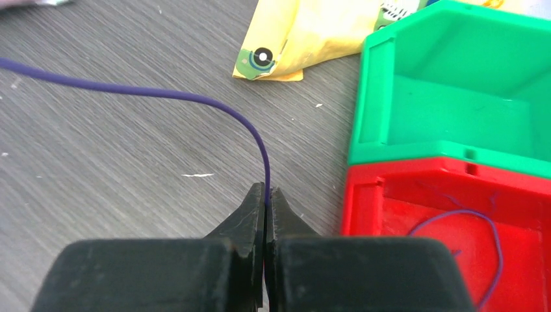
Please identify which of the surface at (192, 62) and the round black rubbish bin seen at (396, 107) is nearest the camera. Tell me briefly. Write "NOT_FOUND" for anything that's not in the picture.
NOT_FOUND

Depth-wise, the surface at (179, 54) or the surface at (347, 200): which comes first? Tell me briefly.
The closer one is the surface at (347, 200).

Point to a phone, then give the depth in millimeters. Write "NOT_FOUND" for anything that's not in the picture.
NOT_FOUND

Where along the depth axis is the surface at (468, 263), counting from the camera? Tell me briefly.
The surface at (468, 263) sits about 218 mm away.

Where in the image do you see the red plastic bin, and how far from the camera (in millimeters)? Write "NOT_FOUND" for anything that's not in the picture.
(416, 175), 172 mm

